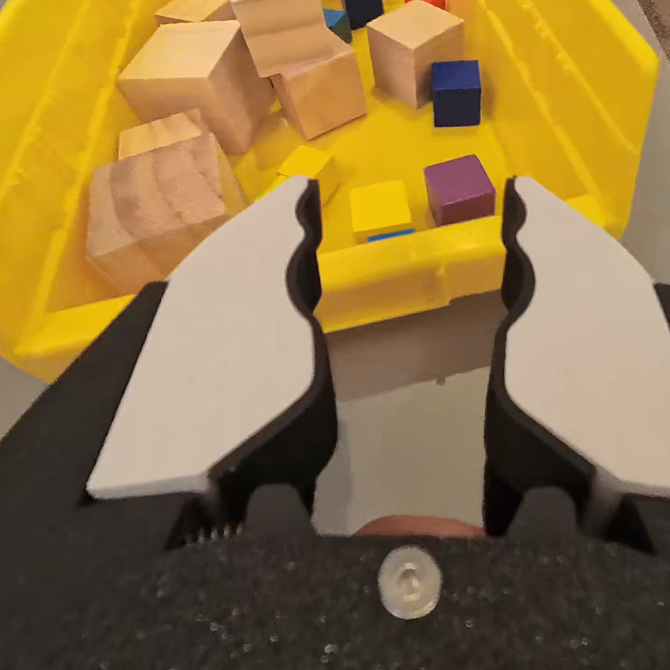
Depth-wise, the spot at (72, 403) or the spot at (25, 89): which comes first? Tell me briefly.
Closer: the spot at (72, 403)
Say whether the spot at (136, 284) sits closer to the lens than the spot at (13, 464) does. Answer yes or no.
no
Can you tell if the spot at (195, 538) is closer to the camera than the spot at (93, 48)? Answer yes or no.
yes
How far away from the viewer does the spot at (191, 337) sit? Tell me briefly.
Approximately 8.6 centimetres.
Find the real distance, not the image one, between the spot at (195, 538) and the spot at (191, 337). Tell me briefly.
Best guess: 2.8 centimetres.
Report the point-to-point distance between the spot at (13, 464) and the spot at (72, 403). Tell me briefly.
Just about 0.9 centimetres.
